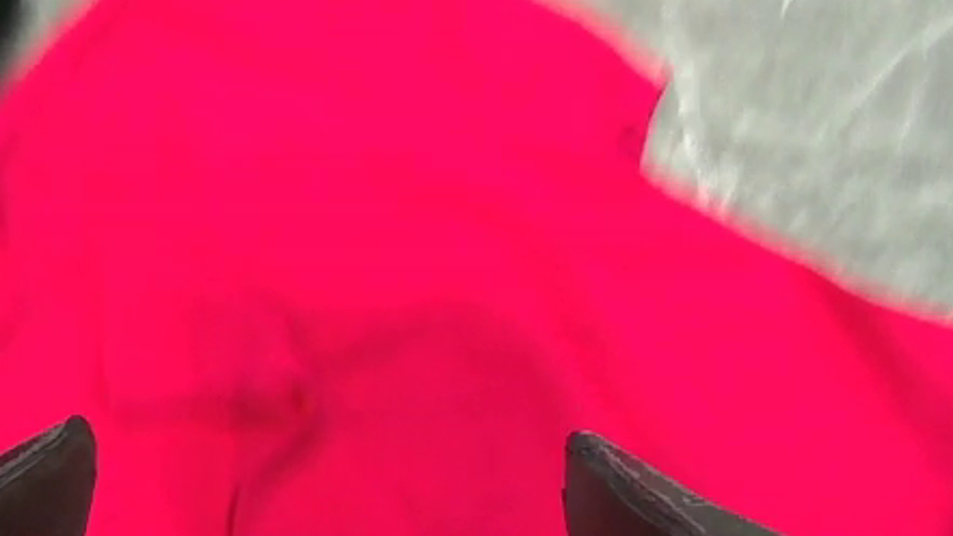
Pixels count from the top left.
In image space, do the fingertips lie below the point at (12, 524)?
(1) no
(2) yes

1

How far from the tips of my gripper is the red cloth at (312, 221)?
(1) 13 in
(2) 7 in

2

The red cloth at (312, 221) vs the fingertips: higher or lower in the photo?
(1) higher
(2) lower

1

